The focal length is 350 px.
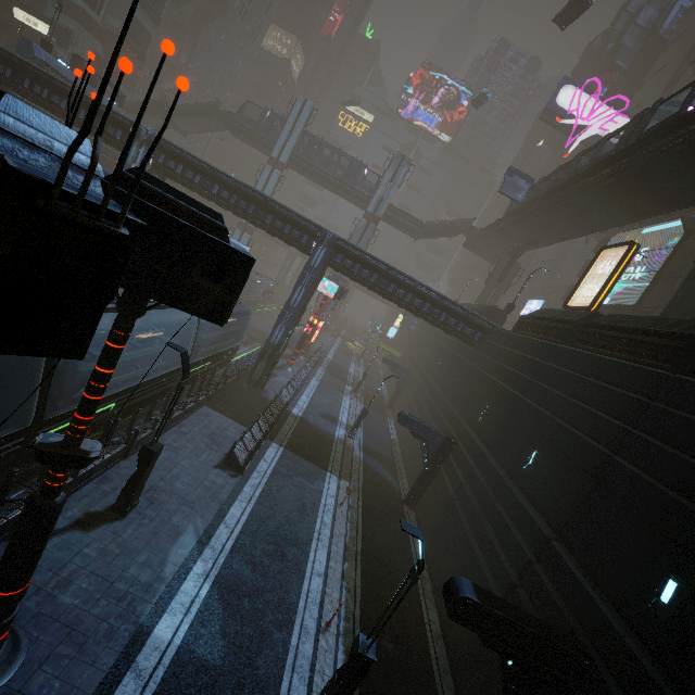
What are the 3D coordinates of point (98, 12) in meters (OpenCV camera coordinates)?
(-33.95, -45.64, 47.34)

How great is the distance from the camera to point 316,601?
11.7m

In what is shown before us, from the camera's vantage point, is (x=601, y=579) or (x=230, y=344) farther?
(x=230, y=344)

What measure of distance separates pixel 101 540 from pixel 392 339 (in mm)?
59209

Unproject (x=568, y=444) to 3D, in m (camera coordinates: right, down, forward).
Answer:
(7.65, 3.36, 12.03)

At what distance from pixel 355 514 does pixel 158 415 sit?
10.7m

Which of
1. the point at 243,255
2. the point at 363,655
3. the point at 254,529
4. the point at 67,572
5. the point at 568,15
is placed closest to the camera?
the point at 243,255

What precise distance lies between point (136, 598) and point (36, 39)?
230 ft

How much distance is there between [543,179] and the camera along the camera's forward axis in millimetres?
32438

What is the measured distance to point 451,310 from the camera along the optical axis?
23.2 metres

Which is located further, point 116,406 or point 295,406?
point 295,406

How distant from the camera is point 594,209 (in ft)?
83.7

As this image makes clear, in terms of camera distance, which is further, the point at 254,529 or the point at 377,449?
the point at 377,449

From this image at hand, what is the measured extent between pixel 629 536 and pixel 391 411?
29657 mm

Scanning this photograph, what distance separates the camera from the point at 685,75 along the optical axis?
157 feet

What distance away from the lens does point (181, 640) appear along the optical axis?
28.5 ft

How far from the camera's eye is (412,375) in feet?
123

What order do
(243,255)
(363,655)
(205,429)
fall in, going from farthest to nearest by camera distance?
(205,429) → (363,655) → (243,255)

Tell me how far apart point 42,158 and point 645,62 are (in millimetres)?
99843

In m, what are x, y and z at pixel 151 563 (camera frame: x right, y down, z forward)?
(-5.65, 6.22, 10.02)

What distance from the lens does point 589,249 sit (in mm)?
47875

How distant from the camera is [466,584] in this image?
26.5 feet

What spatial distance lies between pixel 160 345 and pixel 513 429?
1609 centimetres
